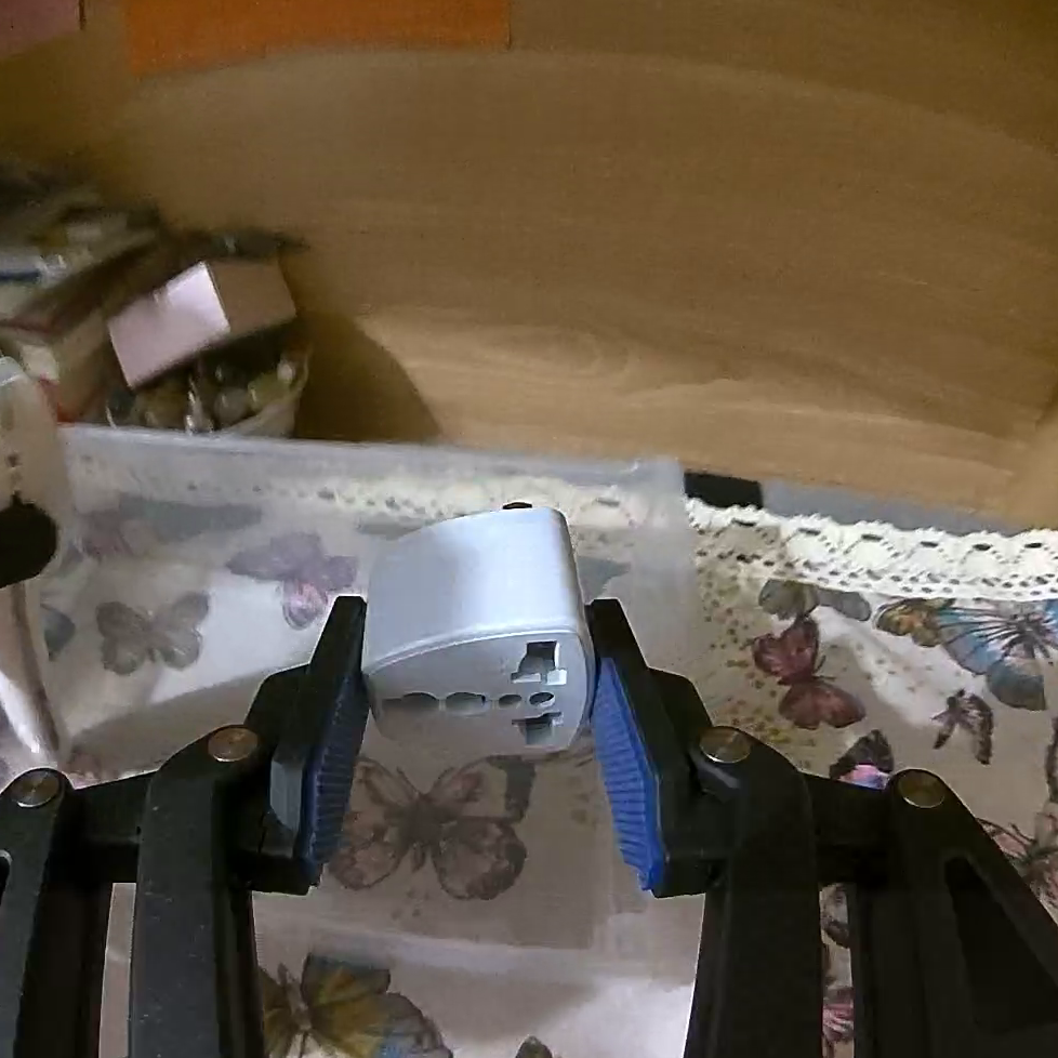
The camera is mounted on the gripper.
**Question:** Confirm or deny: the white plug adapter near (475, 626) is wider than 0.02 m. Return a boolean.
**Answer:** True

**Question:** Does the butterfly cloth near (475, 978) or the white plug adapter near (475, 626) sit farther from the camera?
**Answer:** The butterfly cloth.

